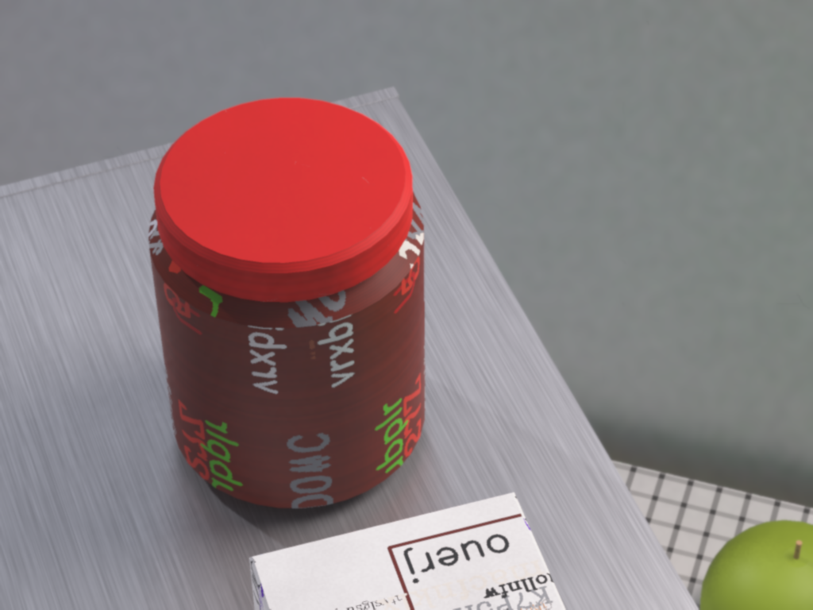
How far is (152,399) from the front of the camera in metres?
0.69

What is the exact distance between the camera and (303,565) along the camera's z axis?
0.55 metres

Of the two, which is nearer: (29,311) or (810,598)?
(29,311)

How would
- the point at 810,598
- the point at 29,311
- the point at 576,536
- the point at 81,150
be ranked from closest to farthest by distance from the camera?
the point at 576,536 < the point at 29,311 < the point at 810,598 < the point at 81,150

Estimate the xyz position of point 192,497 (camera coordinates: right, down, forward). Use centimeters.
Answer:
(-6.5, 5.8, 65.8)

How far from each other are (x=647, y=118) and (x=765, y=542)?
0.19 meters

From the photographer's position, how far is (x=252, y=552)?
643mm

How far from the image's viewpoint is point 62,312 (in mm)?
714

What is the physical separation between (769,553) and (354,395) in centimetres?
37.1

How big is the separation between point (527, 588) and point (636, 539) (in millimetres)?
108

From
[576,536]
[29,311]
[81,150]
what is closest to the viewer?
[576,536]

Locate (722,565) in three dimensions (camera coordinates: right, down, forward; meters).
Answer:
(0.138, 0.114, 0.947)

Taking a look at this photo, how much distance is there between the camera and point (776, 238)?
0.96 m

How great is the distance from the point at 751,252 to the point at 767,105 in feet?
0.28

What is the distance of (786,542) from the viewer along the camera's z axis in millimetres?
941

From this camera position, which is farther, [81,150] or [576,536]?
[81,150]

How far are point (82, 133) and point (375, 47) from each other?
177 millimetres

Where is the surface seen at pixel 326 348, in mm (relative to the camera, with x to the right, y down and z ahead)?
(-22, 12, 600)

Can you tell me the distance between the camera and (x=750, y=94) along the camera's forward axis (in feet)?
2.98

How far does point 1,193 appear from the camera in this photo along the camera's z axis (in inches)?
29.68

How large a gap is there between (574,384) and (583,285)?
2.72 inches

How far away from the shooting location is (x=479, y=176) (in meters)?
0.99

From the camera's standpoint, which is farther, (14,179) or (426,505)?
(14,179)
